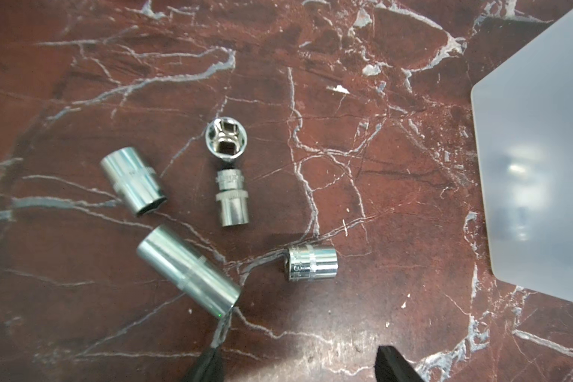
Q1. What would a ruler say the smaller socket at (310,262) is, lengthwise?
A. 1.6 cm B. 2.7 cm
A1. B

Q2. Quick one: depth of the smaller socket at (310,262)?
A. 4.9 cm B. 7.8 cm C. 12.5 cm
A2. C

